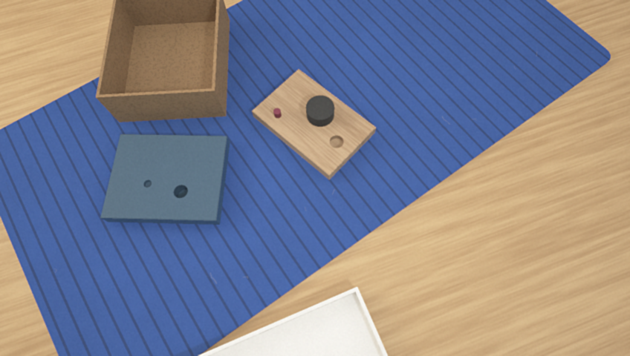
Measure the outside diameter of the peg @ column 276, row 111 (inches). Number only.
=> 0.2
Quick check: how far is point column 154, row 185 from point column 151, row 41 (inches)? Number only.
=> 5.7
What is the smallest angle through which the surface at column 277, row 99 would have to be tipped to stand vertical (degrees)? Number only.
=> 90
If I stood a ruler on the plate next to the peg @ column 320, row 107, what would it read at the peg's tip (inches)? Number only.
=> 0.4
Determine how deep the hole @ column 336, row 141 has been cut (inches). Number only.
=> 0.2
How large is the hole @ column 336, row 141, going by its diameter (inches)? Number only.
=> 0.4
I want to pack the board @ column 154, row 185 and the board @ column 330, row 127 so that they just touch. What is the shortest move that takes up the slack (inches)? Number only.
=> 1.1
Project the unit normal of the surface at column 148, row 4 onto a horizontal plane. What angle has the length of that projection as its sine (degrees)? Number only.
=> 90
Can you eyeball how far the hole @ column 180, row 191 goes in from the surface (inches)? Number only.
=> 0.4
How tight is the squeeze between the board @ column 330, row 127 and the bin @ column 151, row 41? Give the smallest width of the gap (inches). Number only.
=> 0.9
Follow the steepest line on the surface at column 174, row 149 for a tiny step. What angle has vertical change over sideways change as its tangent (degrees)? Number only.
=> 0
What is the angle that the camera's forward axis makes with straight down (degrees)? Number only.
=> 22
